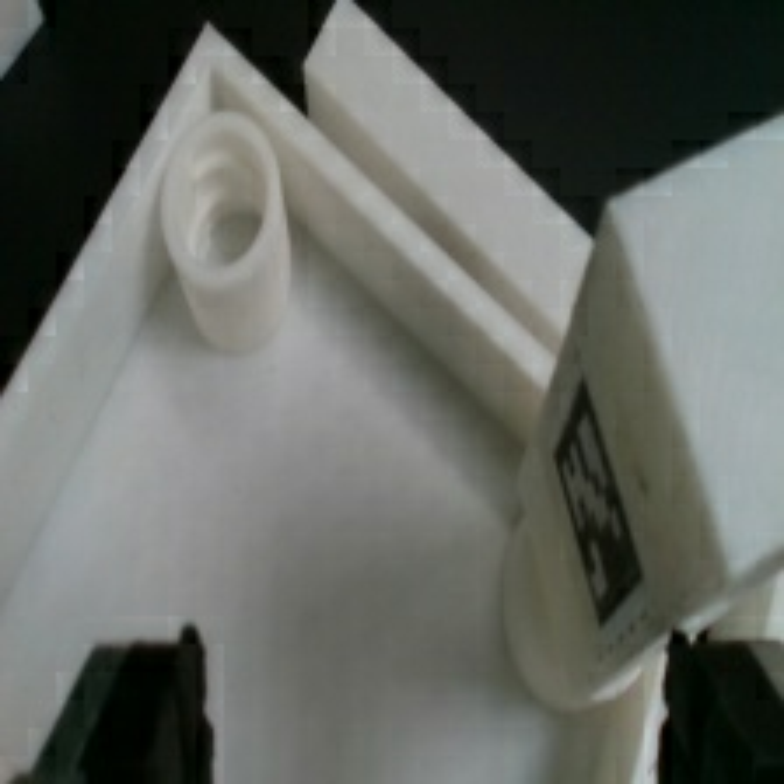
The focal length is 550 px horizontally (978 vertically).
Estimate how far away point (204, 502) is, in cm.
16.1
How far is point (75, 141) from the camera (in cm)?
18.8
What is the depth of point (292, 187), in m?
0.17
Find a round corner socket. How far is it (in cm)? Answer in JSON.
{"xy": [222, 197], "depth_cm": 16.9}
